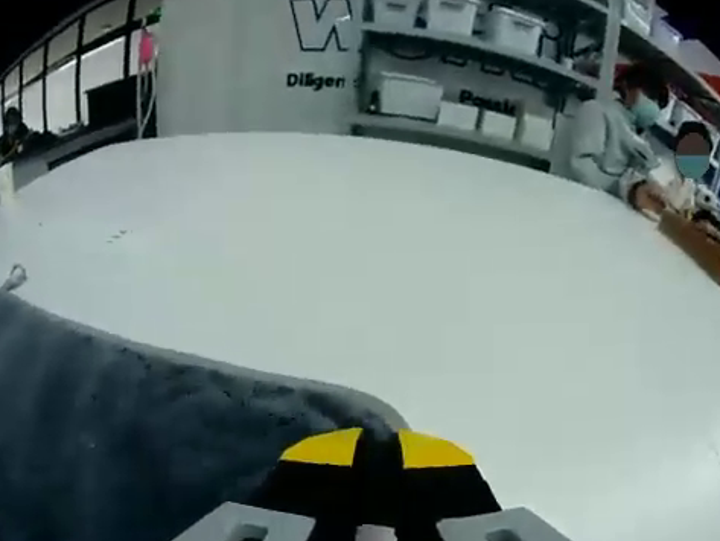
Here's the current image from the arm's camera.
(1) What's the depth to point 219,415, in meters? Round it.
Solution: 0.11 m
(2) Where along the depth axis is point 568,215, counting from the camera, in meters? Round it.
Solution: 0.43 m
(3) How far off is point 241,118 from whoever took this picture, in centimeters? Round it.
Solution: 221 cm
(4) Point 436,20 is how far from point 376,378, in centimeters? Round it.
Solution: 186 cm
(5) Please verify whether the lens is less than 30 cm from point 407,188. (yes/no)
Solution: no
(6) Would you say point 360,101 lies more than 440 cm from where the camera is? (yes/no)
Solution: no
